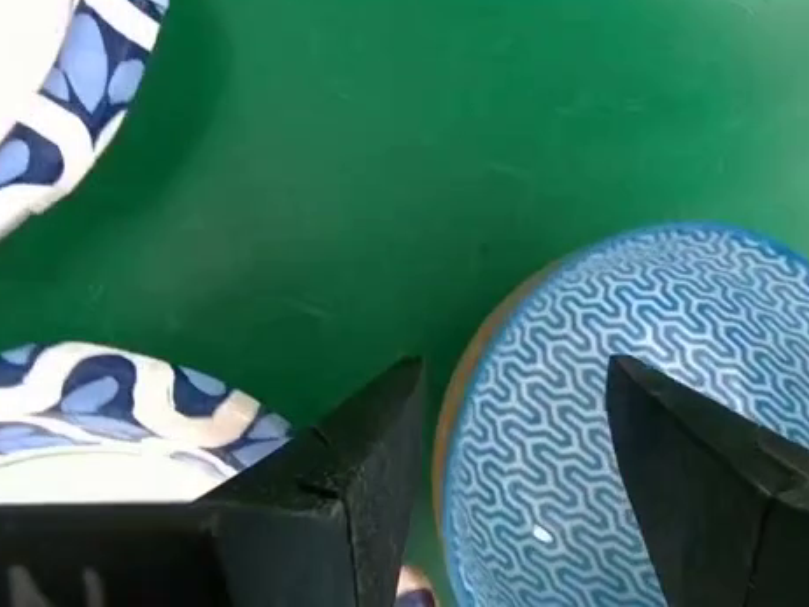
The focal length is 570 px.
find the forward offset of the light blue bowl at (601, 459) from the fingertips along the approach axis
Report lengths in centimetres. 1.4
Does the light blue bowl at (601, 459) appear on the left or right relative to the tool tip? right
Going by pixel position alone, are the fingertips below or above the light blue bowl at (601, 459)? above
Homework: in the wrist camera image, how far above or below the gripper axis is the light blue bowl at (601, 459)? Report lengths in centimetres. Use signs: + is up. -2.6
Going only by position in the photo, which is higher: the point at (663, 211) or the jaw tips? the point at (663, 211)
